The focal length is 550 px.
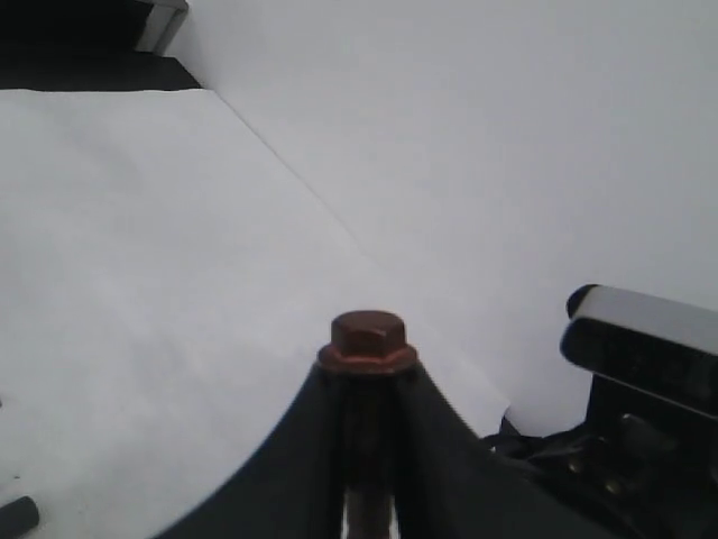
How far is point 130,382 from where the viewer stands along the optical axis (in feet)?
1.27

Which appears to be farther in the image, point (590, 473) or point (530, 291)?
point (530, 291)

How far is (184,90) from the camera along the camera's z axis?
2.271ft

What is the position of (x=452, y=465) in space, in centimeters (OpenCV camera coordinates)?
(1.3, 3.0, 7.6)

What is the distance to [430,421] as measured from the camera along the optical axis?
0.289 ft

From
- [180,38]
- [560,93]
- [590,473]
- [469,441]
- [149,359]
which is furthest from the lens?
[180,38]

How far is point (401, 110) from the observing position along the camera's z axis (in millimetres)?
620

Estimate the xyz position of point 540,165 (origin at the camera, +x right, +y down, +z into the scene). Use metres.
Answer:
(0.186, -0.082, 0.573)

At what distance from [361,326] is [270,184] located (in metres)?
0.58

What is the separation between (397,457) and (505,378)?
61.7 cm

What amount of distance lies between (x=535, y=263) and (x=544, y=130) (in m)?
0.14

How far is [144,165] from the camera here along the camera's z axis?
0.55 m

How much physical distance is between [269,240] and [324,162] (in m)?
0.14

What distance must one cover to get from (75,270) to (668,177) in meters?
0.52

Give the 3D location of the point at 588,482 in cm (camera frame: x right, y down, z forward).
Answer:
(7.2, 7.4, 17.6)

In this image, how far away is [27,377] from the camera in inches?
13.55

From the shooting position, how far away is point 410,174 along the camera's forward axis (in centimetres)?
64.1

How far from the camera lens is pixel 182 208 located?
543 millimetres

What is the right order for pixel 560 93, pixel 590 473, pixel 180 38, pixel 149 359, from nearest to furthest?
pixel 590 473
pixel 149 359
pixel 560 93
pixel 180 38

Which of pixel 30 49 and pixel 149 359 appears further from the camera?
pixel 30 49

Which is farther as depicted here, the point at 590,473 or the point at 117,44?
the point at 117,44

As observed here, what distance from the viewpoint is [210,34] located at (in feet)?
2.28

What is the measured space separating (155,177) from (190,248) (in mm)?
89
